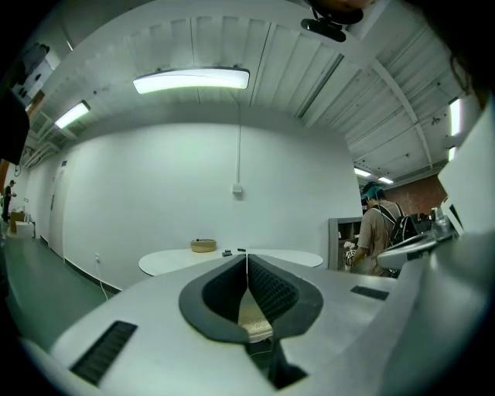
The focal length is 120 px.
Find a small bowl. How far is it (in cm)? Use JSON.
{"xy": [203, 247], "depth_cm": 90.1}
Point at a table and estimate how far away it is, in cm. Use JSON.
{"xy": [174, 262], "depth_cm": 58.9}
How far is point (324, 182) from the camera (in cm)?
143.1
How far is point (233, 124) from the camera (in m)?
1.39
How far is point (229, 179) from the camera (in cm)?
121.3
